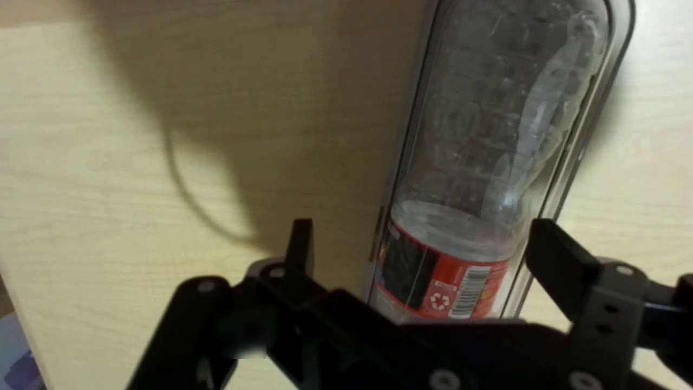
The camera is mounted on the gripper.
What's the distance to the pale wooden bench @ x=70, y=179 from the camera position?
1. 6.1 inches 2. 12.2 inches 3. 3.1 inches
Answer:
2.
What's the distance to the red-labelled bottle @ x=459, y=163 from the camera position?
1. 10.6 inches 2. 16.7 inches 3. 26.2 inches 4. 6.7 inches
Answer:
4.
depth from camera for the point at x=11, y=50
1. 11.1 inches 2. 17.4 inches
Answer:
1.
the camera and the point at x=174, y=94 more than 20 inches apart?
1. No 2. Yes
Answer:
1.
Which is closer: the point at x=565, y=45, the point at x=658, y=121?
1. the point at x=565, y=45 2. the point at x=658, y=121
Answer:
1.
